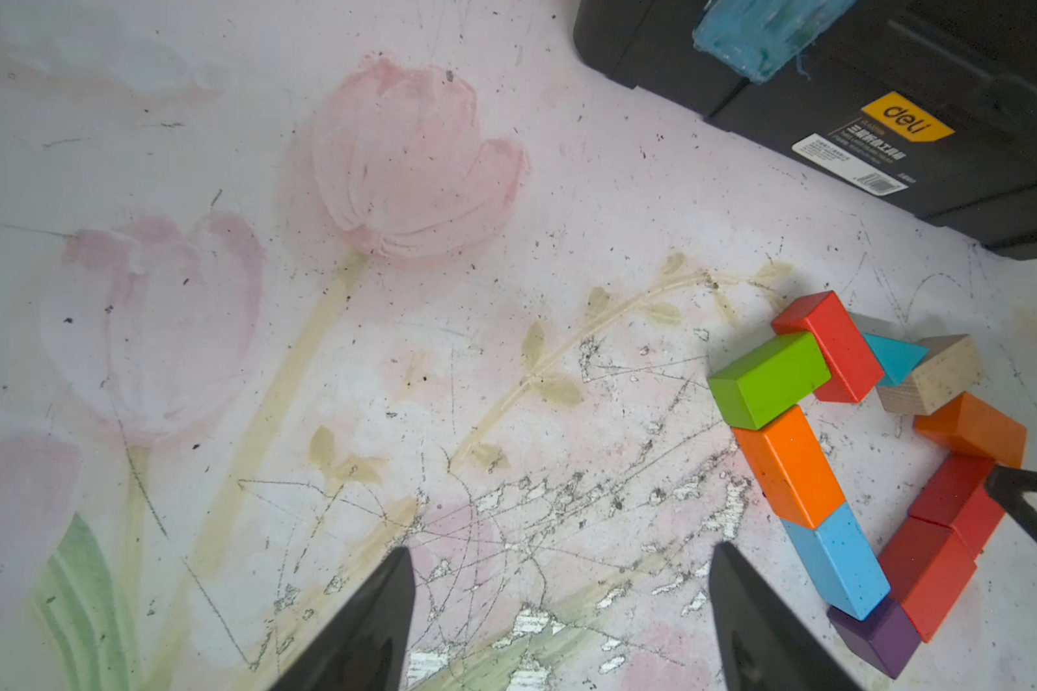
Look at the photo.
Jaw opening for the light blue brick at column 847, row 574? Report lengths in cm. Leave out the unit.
3.7

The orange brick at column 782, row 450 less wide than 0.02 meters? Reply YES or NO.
NO

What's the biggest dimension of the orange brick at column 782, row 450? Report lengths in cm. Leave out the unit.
6.0

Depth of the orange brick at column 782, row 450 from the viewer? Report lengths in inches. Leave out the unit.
9.6

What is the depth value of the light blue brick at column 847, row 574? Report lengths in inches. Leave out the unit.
9.8

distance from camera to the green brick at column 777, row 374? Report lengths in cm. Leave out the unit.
24.9

